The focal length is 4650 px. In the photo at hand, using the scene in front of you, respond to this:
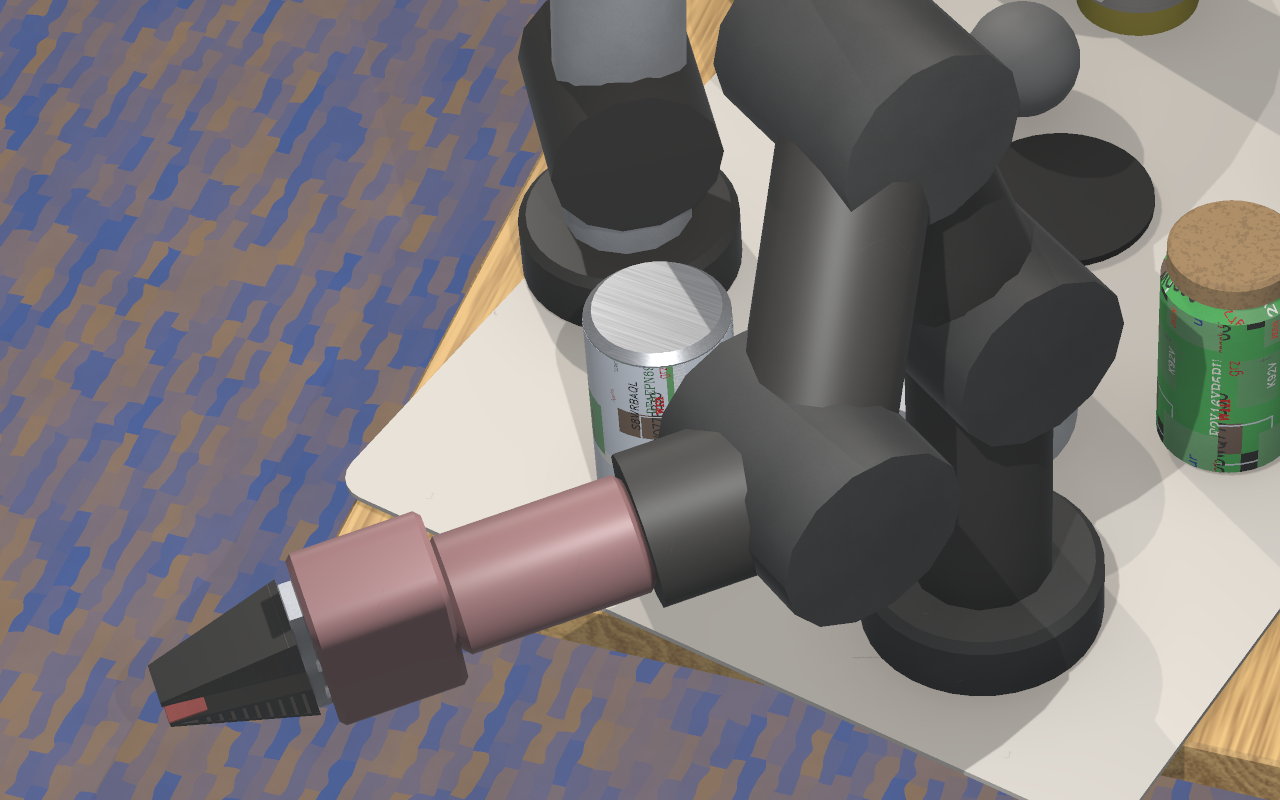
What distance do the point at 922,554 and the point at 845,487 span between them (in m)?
0.069

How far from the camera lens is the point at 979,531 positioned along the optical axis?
198.6cm

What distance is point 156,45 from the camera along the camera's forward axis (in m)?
3.441

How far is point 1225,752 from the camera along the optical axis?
2008mm

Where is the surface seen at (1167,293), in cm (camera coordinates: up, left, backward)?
(4.7, -23.4, -206.0)

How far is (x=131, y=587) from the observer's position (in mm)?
3058

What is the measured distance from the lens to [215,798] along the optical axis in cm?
292.6

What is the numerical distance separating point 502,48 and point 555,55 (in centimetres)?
128.8

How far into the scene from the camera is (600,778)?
2.919 meters

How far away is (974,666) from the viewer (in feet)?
6.610

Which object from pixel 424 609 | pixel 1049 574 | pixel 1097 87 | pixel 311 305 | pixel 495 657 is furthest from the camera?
pixel 311 305

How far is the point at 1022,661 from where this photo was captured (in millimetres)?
2015

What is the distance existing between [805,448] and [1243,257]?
35.4 cm

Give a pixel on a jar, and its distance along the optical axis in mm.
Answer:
(1221, 338), 2051 mm

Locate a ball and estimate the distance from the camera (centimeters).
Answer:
[1032, 52], 225.6 centimeters

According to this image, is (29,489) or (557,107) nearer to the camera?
(557,107)

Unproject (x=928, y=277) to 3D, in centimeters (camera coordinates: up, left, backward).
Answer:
(4.9, -11.6, -186.5)

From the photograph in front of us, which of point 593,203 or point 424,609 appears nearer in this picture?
point 424,609

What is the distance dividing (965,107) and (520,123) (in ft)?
5.228
